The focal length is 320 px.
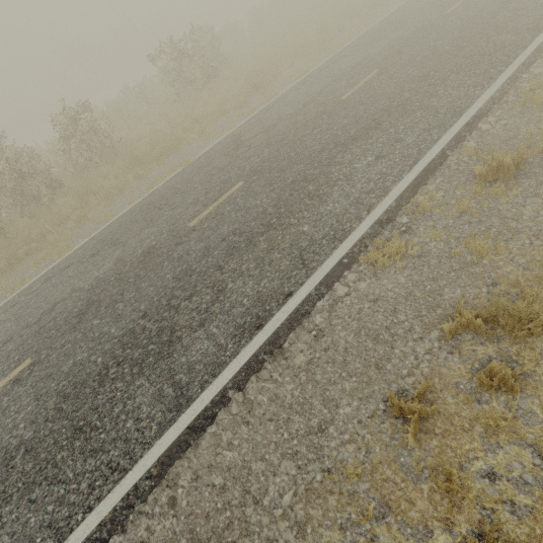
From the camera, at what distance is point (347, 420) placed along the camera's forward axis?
349 cm

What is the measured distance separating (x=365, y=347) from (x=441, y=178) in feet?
11.9

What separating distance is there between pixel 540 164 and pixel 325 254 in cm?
367

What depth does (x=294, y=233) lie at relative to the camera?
581 cm

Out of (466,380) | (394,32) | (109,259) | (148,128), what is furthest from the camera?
(148,128)

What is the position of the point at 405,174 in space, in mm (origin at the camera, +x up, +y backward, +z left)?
(1783, -5998, -2458)

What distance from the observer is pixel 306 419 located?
3.64 metres

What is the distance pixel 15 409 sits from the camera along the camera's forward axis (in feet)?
16.4

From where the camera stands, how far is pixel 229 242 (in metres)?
6.25

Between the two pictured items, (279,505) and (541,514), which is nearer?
(541,514)

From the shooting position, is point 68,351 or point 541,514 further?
point 68,351

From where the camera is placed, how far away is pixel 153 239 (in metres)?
7.42

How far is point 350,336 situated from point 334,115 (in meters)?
6.79

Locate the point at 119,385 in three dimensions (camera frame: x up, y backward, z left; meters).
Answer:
(-1.74, -4.66, 2.31)

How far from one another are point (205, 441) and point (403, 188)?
515cm

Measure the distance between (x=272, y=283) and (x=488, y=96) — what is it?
6.18 m

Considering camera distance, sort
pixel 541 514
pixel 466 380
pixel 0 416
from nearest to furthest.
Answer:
pixel 541 514
pixel 466 380
pixel 0 416

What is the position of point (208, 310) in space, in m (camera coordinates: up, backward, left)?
(-0.65, -5.16, 1.04)

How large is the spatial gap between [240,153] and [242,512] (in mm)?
8464

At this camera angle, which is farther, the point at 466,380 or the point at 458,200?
the point at 458,200

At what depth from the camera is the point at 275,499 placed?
3.18m

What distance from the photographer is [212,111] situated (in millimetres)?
13251

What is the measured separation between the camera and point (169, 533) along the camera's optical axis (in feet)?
10.7
